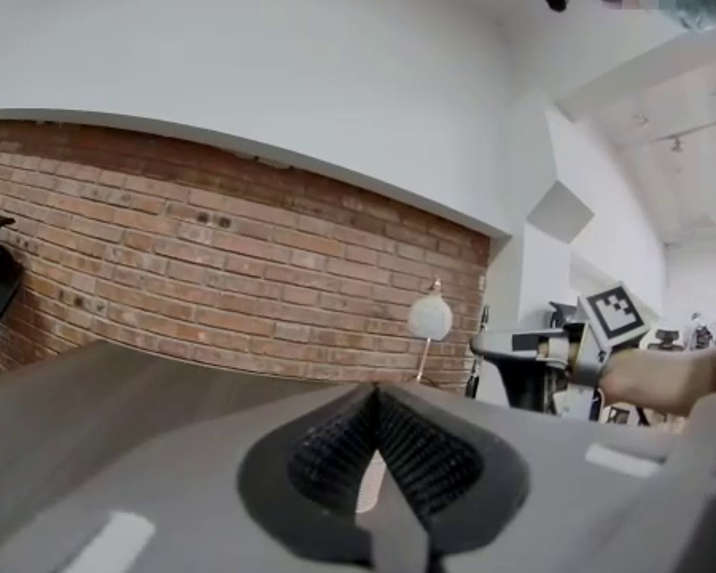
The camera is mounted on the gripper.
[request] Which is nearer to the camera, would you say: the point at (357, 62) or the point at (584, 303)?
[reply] the point at (584, 303)
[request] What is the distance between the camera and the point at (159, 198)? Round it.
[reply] 60 cm
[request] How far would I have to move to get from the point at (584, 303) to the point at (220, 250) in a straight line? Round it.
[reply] 82 cm
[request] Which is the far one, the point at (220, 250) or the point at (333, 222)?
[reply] the point at (333, 222)
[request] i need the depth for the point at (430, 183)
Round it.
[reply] 76 cm
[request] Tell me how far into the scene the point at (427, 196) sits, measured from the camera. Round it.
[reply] 75 cm
